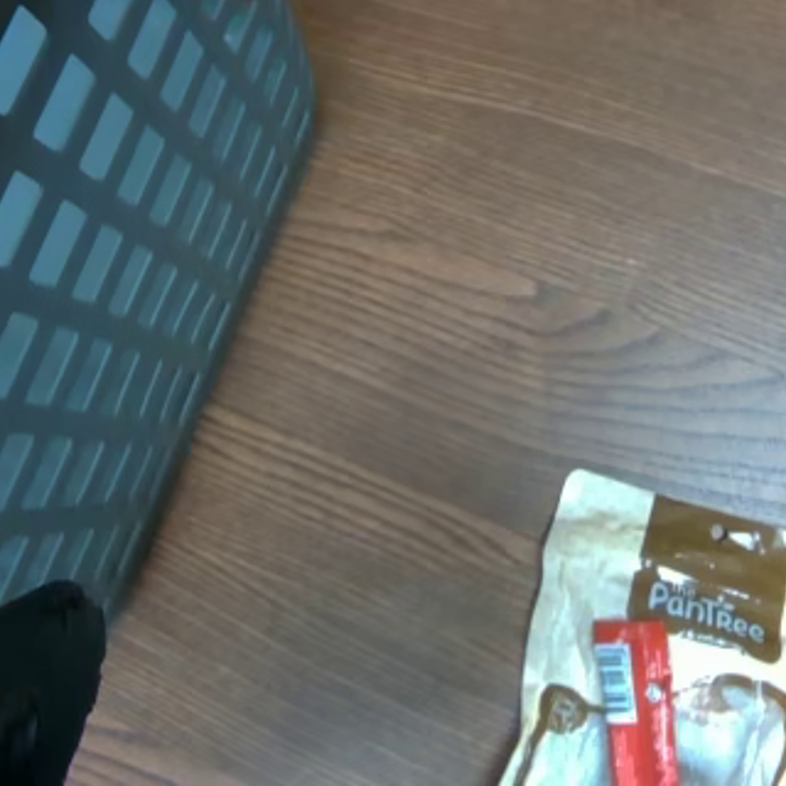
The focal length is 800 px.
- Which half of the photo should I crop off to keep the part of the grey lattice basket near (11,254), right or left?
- right
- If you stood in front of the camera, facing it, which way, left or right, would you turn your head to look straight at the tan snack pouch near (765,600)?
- left
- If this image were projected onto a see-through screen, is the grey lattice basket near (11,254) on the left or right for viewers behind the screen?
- right
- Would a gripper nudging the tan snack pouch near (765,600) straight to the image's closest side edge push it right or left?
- right
